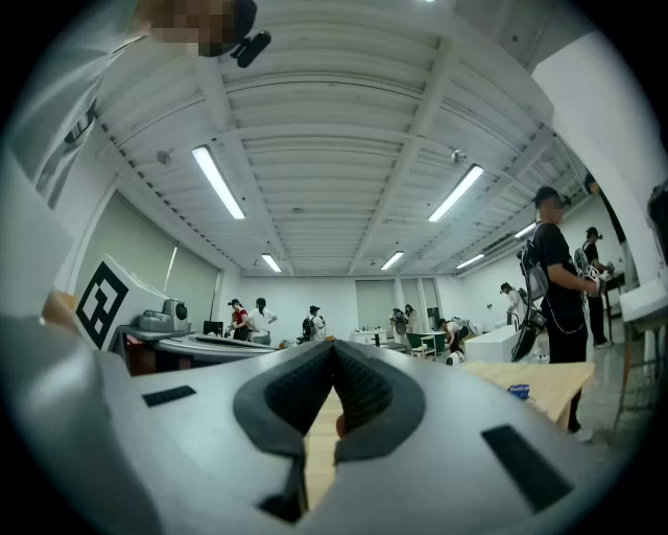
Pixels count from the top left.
Prompt: What is the depth value of point <337, 206>? (Unit: metres) Leave out the unit.
Response: 2.49

Prompt: Now find how far point <337, 206> is from point <268, 235>. (Unit: metres) Leave out the unit.
Response: 1.45

Prompt: Note to self: check how much farther point <212, 294> is from the camera than point <419, 222>. (Unit: metres) Leave out the unit.
Response: 0.85

Prompt: From where the camera stands, is point <190, 299> or point <247, 173> closer?
Response: point <247, 173>

Prompt: Tell me the distance between point <247, 173> and point <419, 222>. (Unit: metres) Leave out the unit.
Response: 3.08

Prompt: What's the distance to point <285, 228> from the camera position? (Unit: metres) Leave out the unit.
Response: 3.00

Prompt: What's the length of the vector from point <212, 294> to point <190, 299>? (Unit: metres) Leave out the unit.
Response: 0.81

